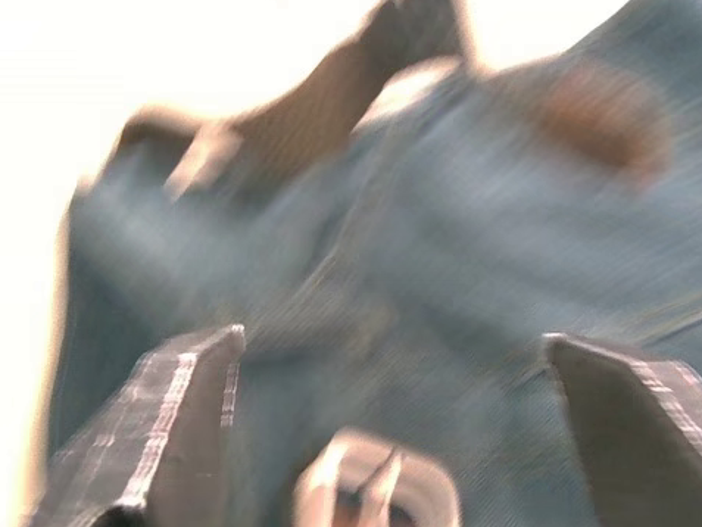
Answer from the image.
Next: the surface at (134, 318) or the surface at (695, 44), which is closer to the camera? the surface at (134, 318)
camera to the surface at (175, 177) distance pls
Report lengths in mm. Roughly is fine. 254 mm
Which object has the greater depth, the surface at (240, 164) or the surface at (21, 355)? the surface at (240, 164)
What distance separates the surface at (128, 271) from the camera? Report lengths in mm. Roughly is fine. 224 mm
